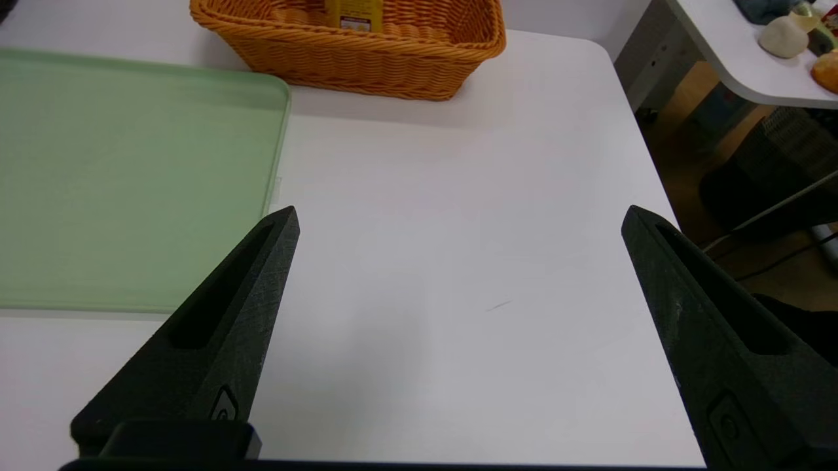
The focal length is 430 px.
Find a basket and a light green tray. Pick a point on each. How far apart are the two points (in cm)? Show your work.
Basket: at (411, 61), depth ~ 40.8 cm
Light green tray: at (141, 142), depth ~ 38.5 cm
Gap across the image ~ 26.1 cm
Depth gap = 40.8 - 38.5 = 2.3 cm
Distance = sqrt(gap across the image**2 + depth gap**2) = sqrt(26.1**2 + 2.3**2) = 26.2 cm
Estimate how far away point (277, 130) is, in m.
0.418
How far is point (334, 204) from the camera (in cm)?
38.3
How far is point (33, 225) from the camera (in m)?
0.329
